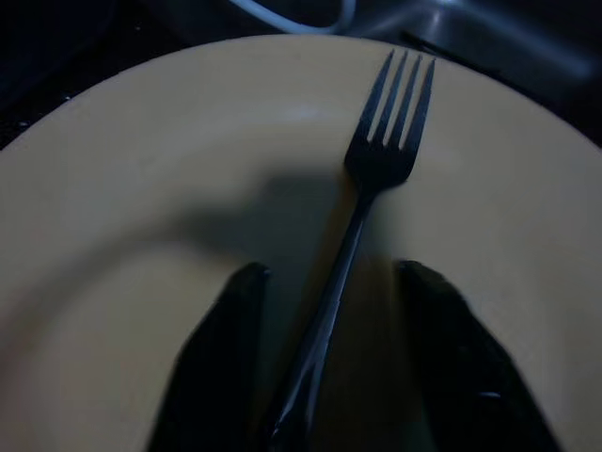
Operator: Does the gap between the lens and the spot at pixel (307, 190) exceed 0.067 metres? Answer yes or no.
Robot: yes
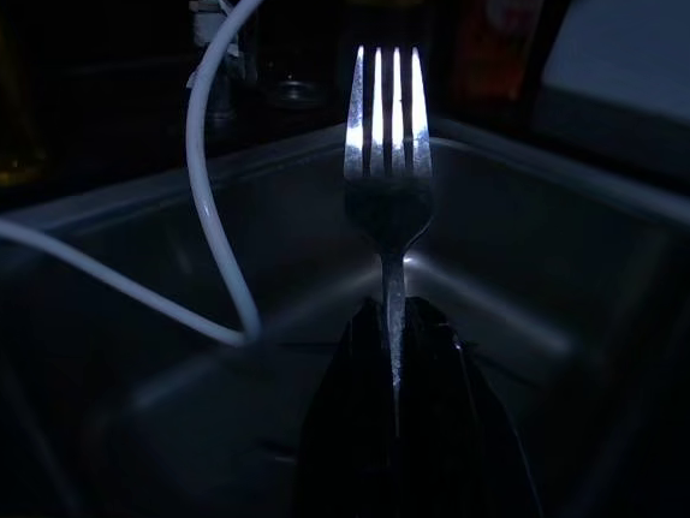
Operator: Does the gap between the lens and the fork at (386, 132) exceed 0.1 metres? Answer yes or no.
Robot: yes
